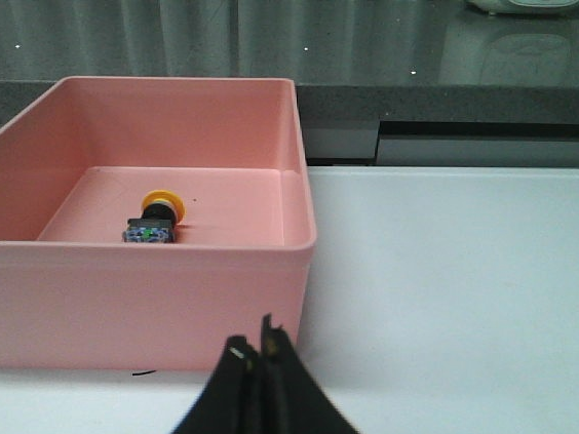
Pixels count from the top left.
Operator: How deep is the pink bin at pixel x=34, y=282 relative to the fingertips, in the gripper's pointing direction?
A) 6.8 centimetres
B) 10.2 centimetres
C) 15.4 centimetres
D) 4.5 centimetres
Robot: C)
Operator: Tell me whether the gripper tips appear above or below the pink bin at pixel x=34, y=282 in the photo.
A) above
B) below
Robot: B)
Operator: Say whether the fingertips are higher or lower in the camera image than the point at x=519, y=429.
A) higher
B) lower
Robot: A)
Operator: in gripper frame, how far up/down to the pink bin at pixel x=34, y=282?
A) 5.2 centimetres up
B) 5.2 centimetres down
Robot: B)
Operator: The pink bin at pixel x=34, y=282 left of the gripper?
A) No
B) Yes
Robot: B)
